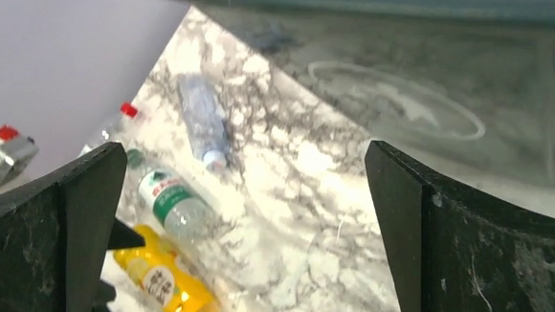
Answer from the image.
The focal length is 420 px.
1. how far left or right do the fingers have to go to be in line with the bin at 502,83
Use centimetres. Leave out the unit. Count right as positive.
12
2. Given the gripper's current pointing direction, how far ahead of the fingertips is the bin at 502,83? Use centimetres. Leave out the unit.
5
